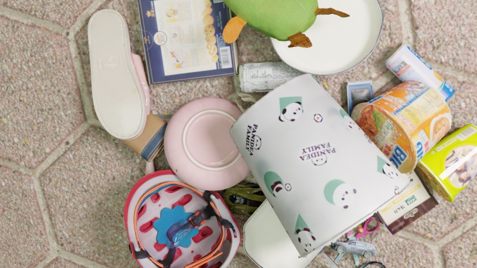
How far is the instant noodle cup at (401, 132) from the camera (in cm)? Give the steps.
Opposite edges: (354, 106), (413, 170)
True span ≈ 15.7 cm
Span in pixels = √((413 − 354)² + (170 − 106)²) = 87 px
Focal length ≈ 490 px
Depth = focal length × true span ÷ span in pixels = 490 × 15.7 ÷ 87 = 88.4 cm
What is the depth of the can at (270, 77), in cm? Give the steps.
Opposite edges: (239, 77), (302, 73)
True span ≈ 12.4 cm
Span in pixels = √((302 − 239)² + (77 − 73)²) = 63 px
Depth = focal length × true span ÷ span in pixels = 490 × 12.4 ÷ 63 = 96.4 cm
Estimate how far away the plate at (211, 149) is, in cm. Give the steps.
Opposite edges: (206, 97), (206, 190)
True span ≈ 18.4 cm
Span in pixels = 190 − 97 = 93 px
Depth = focal length × true span ÷ span in pixels = 490 × 18.4 ÷ 93 = 96.9 cm
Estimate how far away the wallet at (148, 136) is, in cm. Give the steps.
Opposite edges: (163, 119), (137, 153)
True span ≈ 8.9 cm
Span in pixels = √((163 − 137)² + (153 − 119)²) = 43 px
Depth = focal length × true span ÷ span in pixels = 490 × 8.9 ÷ 43 = 101.4 cm
